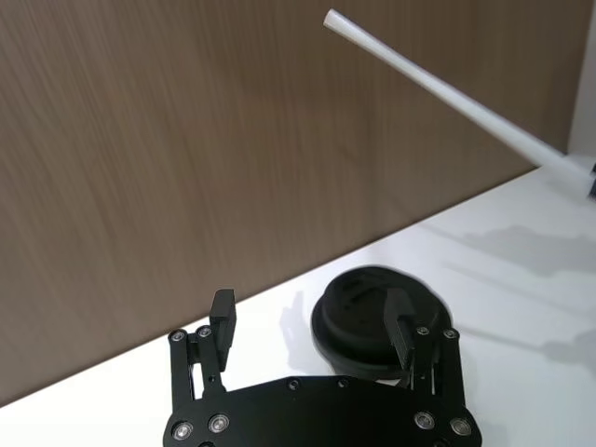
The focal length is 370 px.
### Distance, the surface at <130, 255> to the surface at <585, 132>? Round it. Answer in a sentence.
Measured in 3D, the distance from the surface at <130, 255> to the surface at <585, 132> is 74 cm.

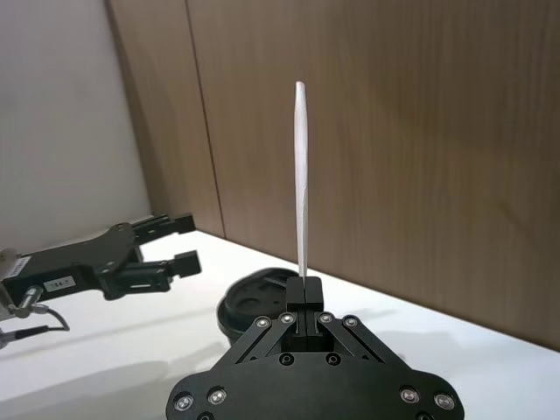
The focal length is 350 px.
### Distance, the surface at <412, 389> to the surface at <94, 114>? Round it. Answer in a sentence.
Measured in 3D, the distance from the surface at <412, 389> to the surface at <94, 114> is 87 cm.

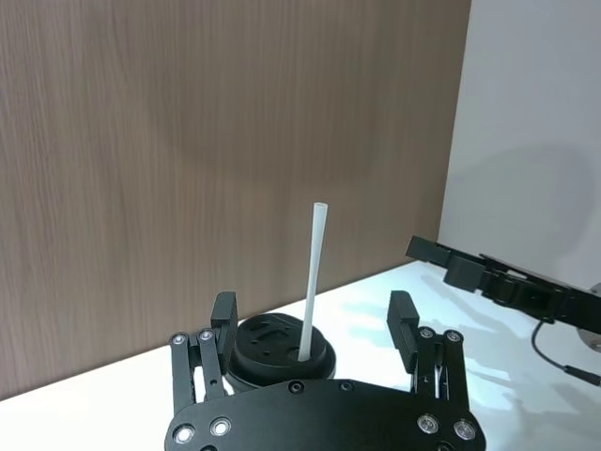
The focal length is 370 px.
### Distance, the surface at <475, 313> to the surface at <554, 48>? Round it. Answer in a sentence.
Measured in 3D, the distance from the surface at <475, 313> to the surface at <554, 48> is 45 cm.

